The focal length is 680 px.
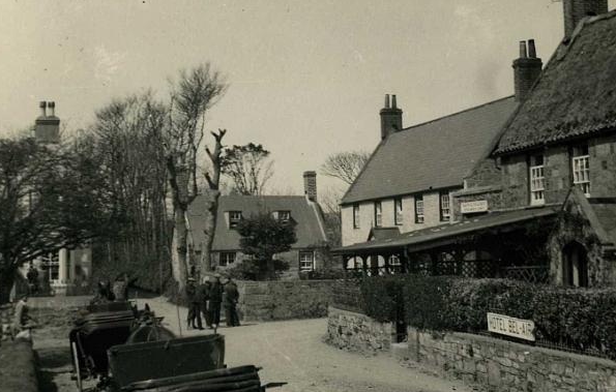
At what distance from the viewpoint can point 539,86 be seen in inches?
954

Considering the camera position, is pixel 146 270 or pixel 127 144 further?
pixel 127 144

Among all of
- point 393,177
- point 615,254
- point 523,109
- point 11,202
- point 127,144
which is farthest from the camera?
point 127,144

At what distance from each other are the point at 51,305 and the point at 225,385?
784 inches

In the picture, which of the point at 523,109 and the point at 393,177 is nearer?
the point at 523,109

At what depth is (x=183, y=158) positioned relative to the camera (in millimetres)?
47744

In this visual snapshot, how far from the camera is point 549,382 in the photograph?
12.3m

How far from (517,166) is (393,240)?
193 inches

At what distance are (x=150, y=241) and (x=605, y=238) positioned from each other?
155 feet

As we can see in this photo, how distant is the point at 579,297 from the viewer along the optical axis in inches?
475

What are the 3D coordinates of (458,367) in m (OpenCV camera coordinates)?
(3.40, 3.89, 15.46)

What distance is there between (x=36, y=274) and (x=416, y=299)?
26148mm

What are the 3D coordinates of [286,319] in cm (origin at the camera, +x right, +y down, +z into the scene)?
(-93, 529, 2937)

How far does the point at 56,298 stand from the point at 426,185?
20.1 metres

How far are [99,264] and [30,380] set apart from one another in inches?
1606

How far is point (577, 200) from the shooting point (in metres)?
16.9

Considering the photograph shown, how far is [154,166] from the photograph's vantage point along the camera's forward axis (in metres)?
54.1

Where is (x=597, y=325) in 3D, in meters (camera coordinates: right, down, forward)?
(4.84, 2.16, 11.40)

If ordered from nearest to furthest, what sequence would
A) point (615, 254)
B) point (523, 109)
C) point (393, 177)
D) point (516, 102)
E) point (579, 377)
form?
1. point (579, 377)
2. point (615, 254)
3. point (523, 109)
4. point (516, 102)
5. point (393, 177)

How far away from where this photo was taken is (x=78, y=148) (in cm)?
2346

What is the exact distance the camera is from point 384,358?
18716 mm

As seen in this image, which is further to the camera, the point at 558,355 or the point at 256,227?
the point at 256,227

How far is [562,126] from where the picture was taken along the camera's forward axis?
21.0m
